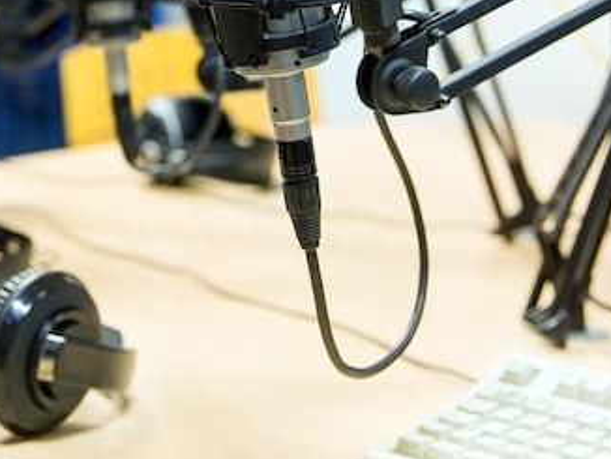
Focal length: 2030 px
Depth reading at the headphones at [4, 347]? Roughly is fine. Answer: 1.2m
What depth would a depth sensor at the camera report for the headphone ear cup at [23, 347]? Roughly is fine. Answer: 1.2m
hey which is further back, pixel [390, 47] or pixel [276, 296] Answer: pixel [276, 296]
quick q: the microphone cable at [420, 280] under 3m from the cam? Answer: yes
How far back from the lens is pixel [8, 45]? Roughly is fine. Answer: 1.9m
